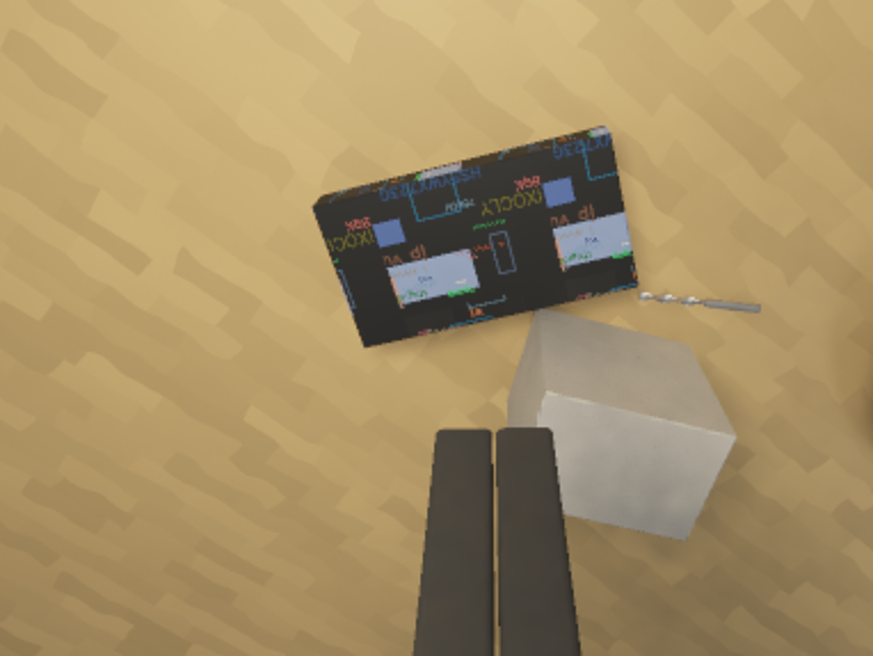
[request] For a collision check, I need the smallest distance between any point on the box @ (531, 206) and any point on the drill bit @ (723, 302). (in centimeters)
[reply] 1.0 centimeters.
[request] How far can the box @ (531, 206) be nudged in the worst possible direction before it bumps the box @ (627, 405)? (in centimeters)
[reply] 0.6 centimeters.
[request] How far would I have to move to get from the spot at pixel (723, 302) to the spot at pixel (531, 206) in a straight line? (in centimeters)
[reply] 10.1 centimeters.
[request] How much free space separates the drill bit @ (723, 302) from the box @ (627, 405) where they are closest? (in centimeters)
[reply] 1.6 centimeters.
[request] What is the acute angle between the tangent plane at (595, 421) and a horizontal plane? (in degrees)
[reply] 0°.
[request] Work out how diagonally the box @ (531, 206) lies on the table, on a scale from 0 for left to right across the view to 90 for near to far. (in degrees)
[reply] 16°.
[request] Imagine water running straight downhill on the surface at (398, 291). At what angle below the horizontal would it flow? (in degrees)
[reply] 0°.
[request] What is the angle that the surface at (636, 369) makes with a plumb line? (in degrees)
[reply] 0°.
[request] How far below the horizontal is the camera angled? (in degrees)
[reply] 63°.
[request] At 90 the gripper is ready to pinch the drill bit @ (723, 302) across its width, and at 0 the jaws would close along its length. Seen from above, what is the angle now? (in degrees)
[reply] 7°.
